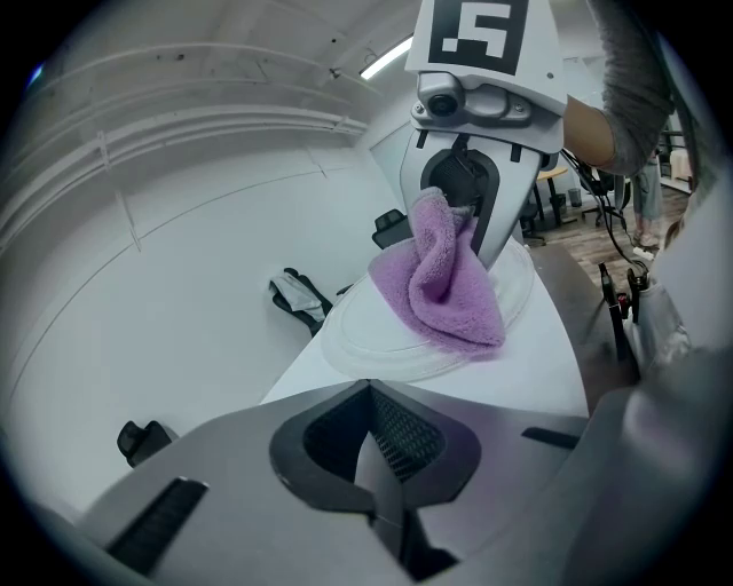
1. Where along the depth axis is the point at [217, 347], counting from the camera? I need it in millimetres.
1163 millimetres
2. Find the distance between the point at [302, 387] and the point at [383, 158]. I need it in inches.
157.4 inches
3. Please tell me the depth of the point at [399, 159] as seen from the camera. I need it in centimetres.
283.2 centimetres
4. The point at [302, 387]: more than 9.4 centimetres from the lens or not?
Yep
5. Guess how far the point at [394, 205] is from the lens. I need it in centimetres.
351.8 centimetres
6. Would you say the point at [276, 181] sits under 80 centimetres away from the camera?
Nope
